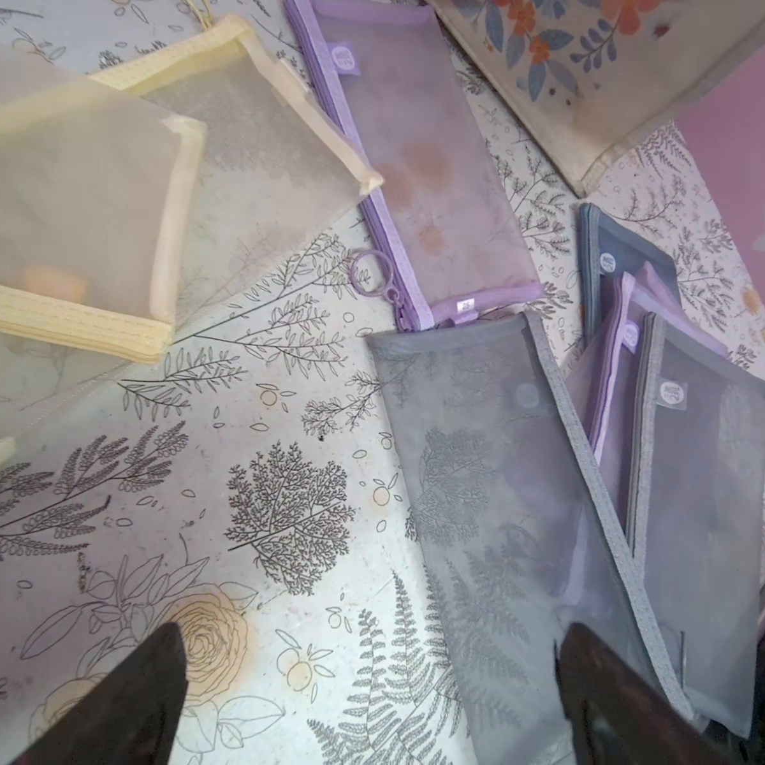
Suppose two grippers wait at opposite side edges of the image. Which one, left or right, has the shorter reach to the bag at <514, 527>?
[A] left [B] right
[B] right
For the purple pouch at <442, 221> to switch to the other side of the gripper, must it move left or right in the camera's view?
[A] left [B] right
[A] left
